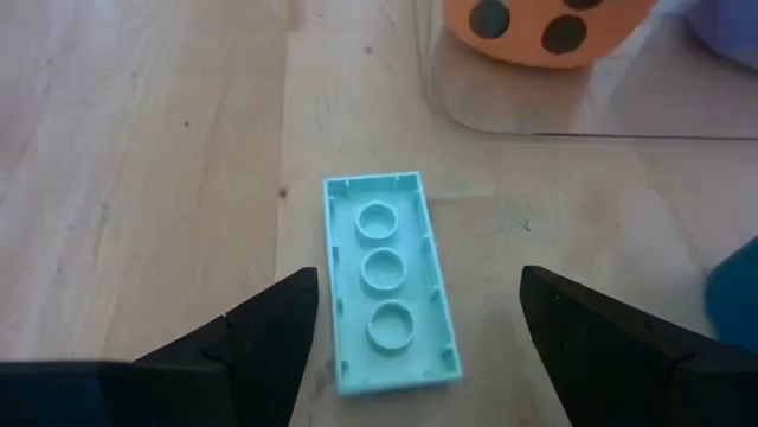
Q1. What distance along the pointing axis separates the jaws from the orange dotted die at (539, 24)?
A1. 67 millimeters

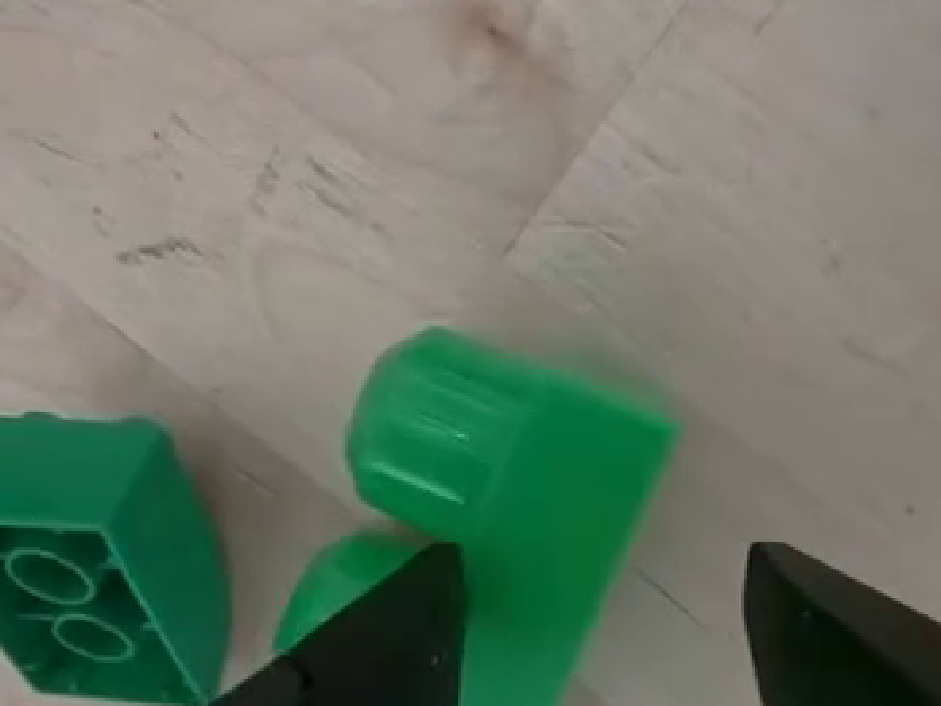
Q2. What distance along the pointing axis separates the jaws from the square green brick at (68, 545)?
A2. 13 millimeters

